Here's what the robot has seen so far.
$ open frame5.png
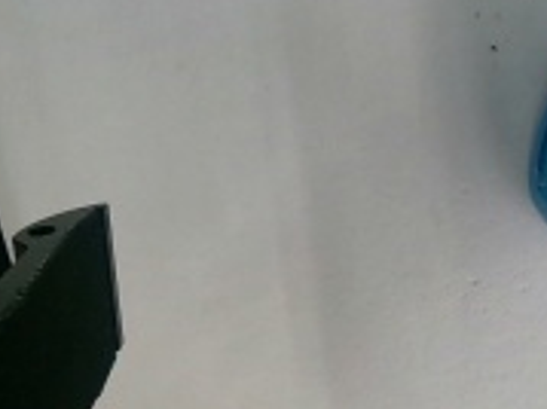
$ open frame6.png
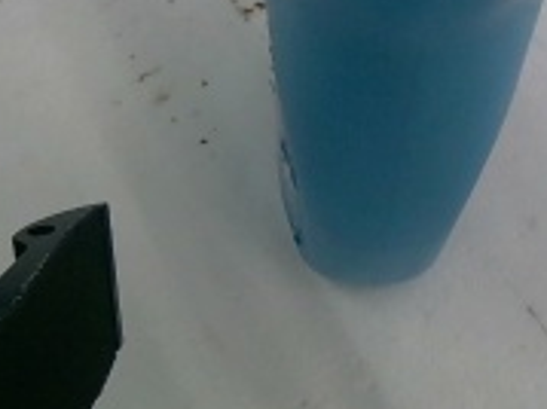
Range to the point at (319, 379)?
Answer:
Roughly 0.188 metres from the viewpoint.
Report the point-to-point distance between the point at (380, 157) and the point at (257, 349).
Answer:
Just about 0.097 metres.
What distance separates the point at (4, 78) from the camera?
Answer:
Approximately 0.230 metres.
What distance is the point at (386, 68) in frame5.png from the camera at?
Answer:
0.234 metres from the camera.
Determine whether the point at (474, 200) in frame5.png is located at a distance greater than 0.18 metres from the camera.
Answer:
Yes.
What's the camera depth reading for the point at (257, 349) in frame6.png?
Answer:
It's about 0.192 metres away.
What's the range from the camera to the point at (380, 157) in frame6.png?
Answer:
Depth: 0.111 metres.
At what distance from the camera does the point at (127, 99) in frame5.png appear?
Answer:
Around 0.236 metres.
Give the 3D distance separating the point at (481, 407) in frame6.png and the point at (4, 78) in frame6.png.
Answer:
About 0.186 metres, straight-line.
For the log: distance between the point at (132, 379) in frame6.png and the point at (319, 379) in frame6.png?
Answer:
The distance is about 0.053 metres.
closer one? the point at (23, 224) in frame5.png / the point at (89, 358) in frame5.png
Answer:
The point at (89, 358) in frame5.png is the nearer one.
